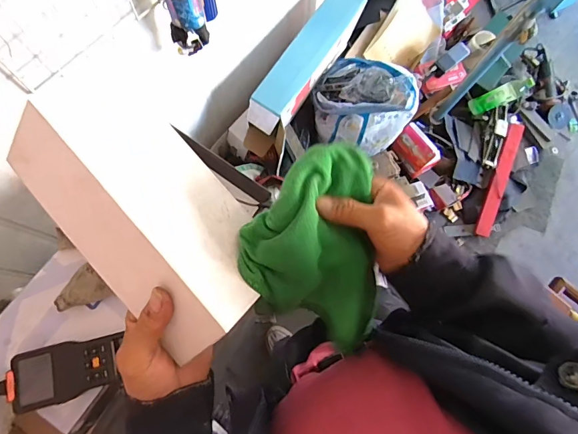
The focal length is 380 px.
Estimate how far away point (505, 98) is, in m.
1.425
